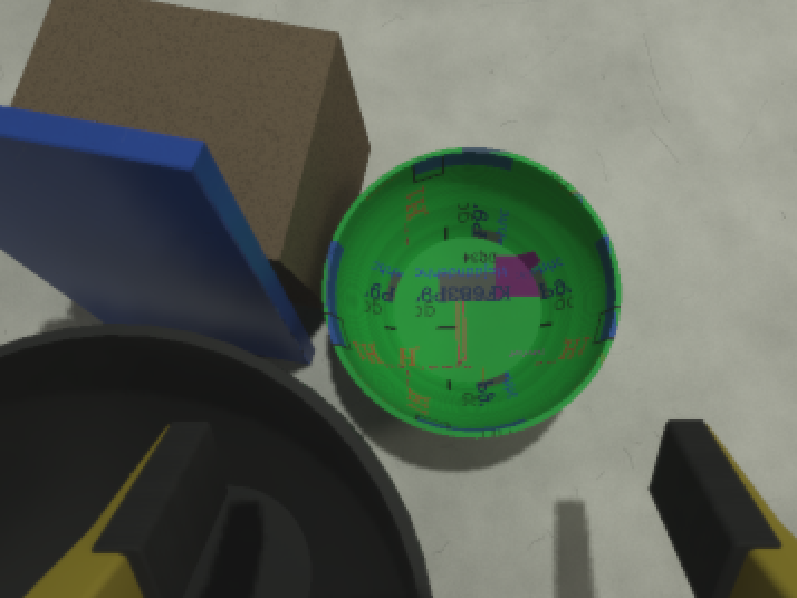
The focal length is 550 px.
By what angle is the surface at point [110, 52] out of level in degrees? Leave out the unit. 0
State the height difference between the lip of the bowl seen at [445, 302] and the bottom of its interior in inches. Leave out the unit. 1.5
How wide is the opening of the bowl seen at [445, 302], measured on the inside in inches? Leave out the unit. 3.7
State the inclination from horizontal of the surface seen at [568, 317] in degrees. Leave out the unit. 57
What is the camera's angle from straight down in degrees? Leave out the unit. 13
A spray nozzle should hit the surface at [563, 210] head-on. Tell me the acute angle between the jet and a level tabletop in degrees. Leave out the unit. 14
